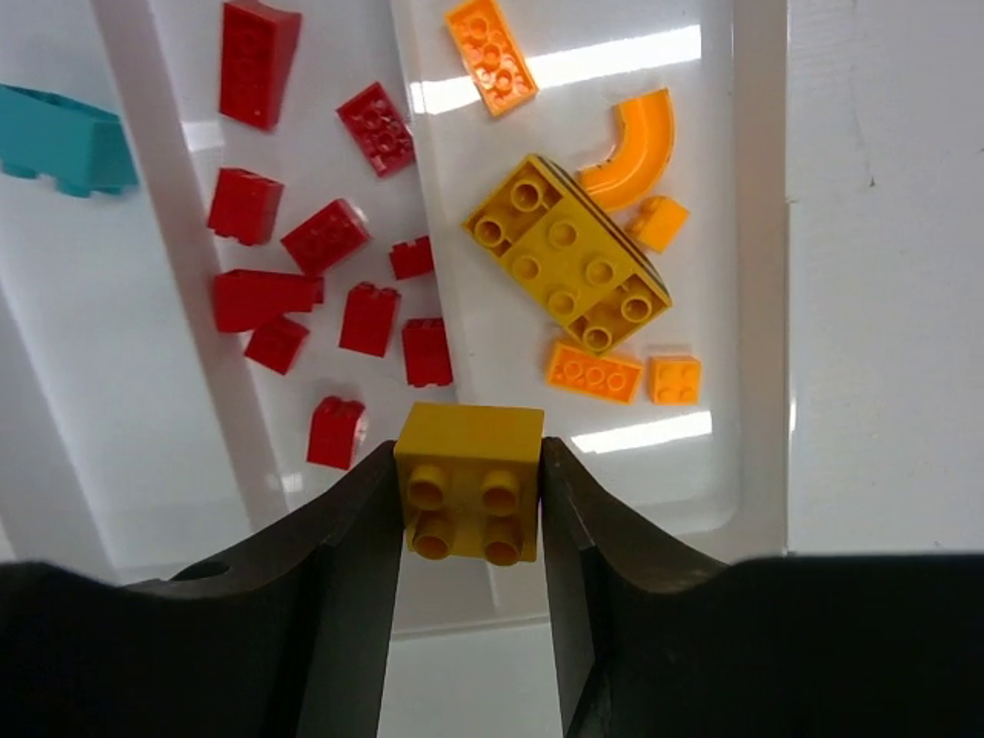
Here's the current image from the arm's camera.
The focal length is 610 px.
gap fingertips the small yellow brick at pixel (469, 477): 0.02 m
